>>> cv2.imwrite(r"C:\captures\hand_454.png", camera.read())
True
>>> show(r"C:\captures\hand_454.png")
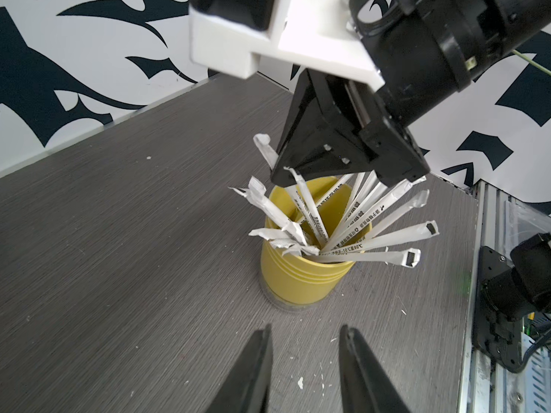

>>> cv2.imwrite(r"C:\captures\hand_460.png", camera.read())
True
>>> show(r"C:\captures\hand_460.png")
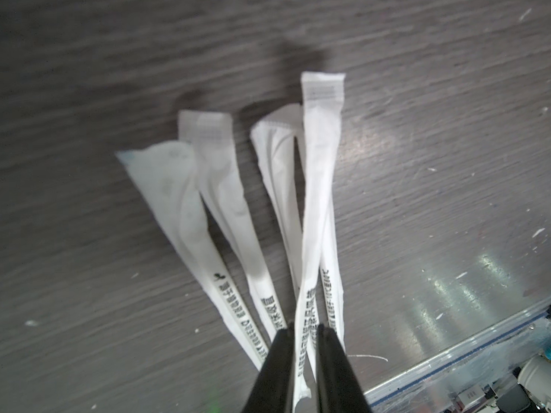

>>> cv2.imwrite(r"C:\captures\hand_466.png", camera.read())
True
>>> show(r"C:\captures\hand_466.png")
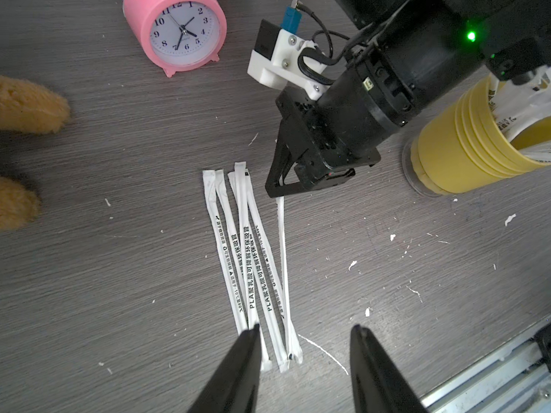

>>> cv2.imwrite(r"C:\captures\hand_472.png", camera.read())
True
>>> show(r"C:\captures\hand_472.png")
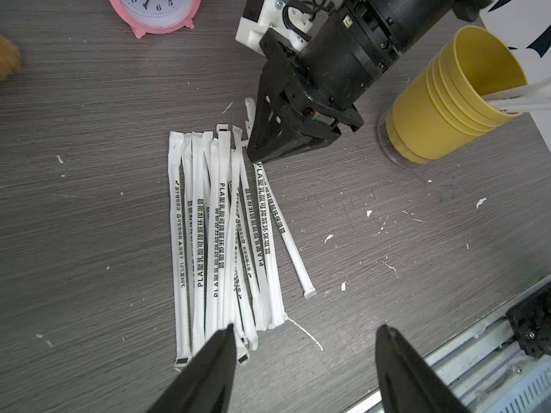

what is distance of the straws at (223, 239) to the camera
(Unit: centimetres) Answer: 28.5
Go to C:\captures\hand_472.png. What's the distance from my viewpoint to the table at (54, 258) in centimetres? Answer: 26.1
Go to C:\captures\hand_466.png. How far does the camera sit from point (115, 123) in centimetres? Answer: 32.9
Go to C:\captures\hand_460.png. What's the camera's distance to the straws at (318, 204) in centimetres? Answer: 8.2
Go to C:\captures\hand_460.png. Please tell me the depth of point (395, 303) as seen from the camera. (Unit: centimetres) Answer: 16.8
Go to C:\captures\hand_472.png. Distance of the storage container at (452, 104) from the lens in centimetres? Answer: 25.9
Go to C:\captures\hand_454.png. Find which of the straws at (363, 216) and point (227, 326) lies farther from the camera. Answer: point (227, 326)
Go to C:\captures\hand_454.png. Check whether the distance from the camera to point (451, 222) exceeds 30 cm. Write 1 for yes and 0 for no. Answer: 1
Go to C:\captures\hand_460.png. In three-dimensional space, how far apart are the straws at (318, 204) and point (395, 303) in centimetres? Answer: 12.8
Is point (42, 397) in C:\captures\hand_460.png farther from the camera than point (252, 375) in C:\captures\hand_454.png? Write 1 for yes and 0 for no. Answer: 1
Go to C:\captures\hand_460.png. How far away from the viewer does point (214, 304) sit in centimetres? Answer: 11.3
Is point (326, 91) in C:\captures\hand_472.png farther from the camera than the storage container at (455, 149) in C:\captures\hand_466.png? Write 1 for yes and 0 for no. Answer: 0
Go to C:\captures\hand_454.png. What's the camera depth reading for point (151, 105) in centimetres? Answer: 57.2
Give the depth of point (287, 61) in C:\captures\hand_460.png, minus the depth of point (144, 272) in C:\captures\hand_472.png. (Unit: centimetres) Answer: -21.0
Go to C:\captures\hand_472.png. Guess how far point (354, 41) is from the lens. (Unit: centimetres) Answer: 16.3
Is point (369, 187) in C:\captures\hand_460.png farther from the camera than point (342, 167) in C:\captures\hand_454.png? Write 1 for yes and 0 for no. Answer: 0
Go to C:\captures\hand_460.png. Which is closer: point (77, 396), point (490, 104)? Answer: point (490, 104)
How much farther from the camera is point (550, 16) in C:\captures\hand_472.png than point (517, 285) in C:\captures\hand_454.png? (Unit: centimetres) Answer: 15.3
